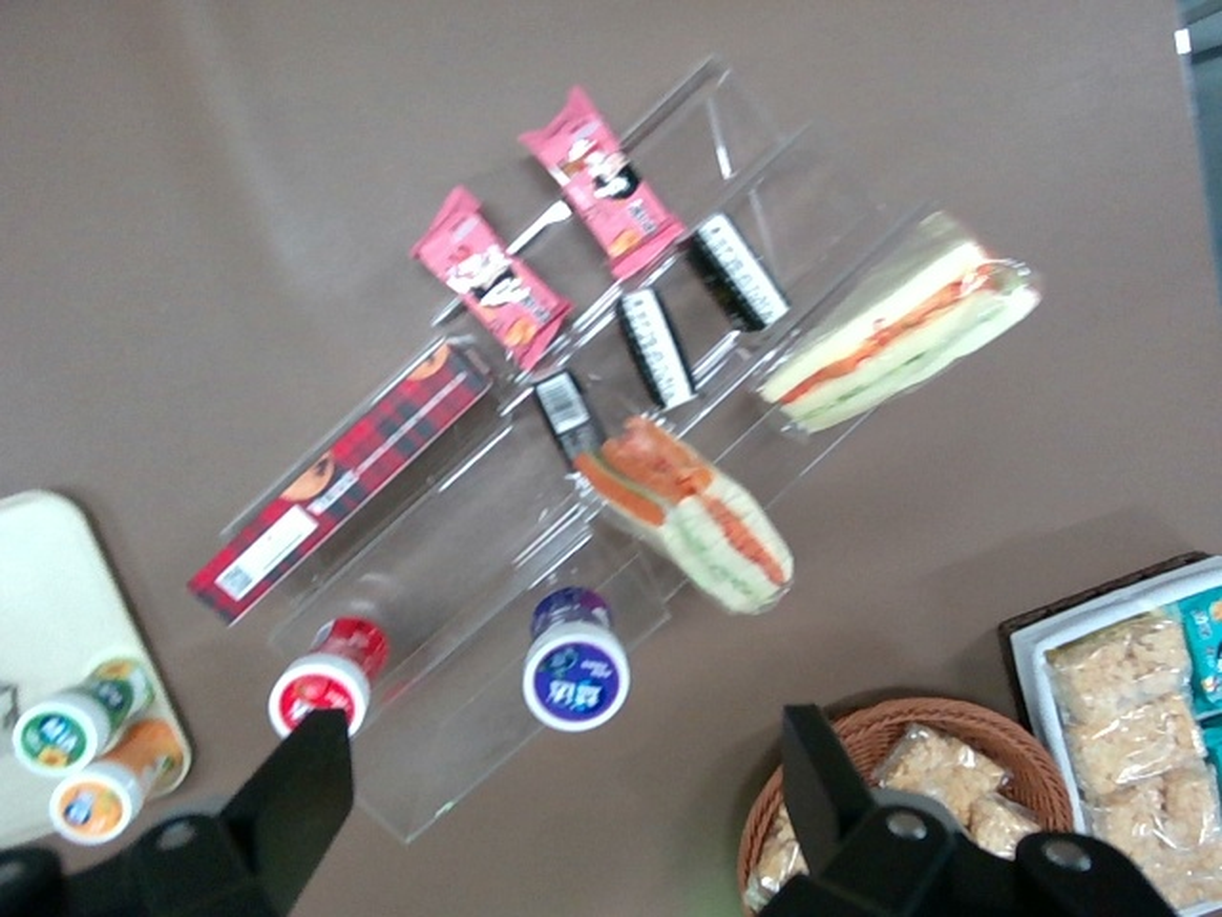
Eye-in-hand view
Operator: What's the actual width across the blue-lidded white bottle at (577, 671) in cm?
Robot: I'd estimate 5.3 centimeters.
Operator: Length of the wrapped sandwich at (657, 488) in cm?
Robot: Maybe 14.2 centimeters.
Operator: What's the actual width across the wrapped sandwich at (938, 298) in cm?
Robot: I'd say 6.5 centimeters.
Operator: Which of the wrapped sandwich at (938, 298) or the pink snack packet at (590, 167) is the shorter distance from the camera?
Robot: Pretty sure it's the wrapped sandwich.
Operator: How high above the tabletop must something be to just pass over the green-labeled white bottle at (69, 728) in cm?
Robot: Its top is 8.7 centimeters up.
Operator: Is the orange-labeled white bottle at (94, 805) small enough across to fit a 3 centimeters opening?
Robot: No
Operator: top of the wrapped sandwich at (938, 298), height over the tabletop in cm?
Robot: It reaches 25.2 centimeters.
